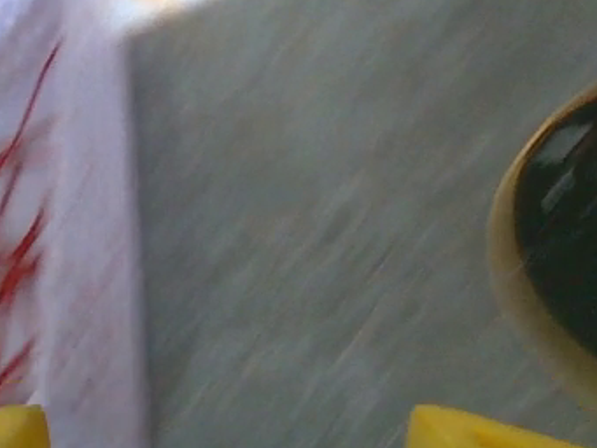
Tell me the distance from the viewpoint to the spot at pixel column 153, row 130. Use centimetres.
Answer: The camera is 41.7 cm from the spot at pixel column 153, row 130.
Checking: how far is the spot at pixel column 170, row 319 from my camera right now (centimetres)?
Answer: Around 32.9 cm.
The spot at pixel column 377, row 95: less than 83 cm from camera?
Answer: yes
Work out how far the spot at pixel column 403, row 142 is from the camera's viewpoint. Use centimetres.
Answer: Approximately 33.7 cm.
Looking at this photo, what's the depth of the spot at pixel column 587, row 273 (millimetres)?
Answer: 247 mm.
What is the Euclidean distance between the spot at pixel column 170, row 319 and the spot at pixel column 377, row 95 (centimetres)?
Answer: Approximately 15.6 cm.
